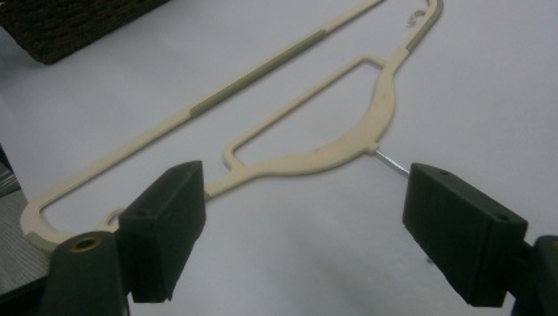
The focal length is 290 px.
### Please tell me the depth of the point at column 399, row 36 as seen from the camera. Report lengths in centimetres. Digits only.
26.3

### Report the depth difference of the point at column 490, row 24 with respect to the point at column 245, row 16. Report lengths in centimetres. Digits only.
-6.4

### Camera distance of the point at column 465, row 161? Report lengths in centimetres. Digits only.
17.8

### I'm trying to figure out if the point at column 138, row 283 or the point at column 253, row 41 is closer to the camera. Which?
point at column 138, row 283

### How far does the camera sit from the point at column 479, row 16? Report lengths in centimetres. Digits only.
26.5

